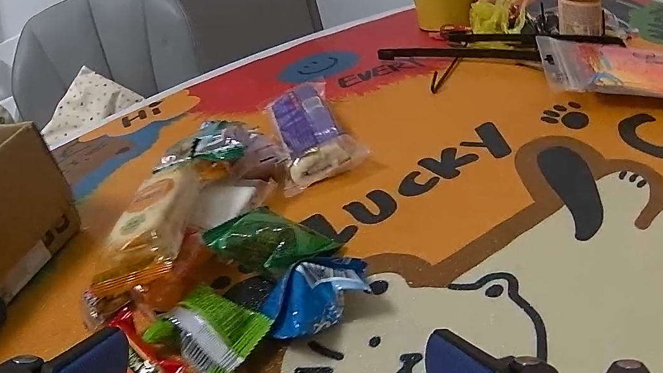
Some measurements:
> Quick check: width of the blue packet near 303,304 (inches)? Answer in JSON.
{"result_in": 1.3}
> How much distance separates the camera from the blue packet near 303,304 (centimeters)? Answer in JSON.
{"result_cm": 21.3}
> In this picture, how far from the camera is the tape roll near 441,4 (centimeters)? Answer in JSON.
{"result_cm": 49.8}
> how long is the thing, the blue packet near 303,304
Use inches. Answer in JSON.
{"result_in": 2.1}
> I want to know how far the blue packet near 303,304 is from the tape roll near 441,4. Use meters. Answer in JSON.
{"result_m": 0.451}
